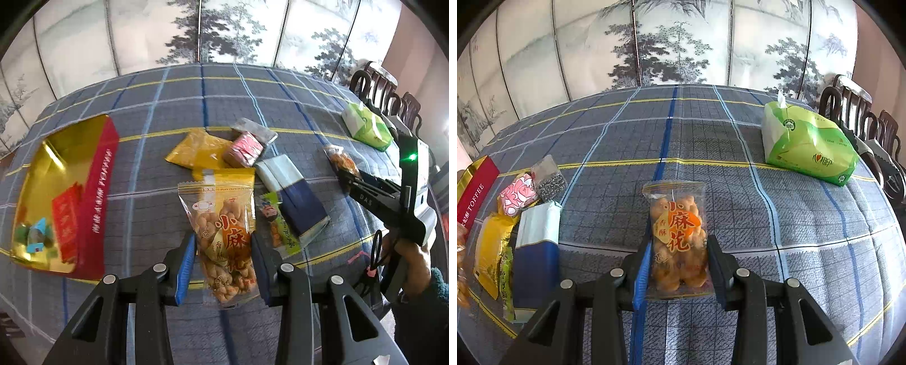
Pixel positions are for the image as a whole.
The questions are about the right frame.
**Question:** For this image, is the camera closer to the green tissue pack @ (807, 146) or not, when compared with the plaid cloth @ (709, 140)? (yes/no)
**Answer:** Yes.

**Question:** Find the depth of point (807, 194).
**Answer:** 15.3 cm.

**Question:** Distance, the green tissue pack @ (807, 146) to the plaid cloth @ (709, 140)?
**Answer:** 12.5 cm.

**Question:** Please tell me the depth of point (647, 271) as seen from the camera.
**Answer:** 9.1 cm.

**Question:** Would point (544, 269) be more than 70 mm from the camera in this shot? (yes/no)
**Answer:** Yes.

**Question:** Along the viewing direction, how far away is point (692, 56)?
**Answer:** 67.7 cm.

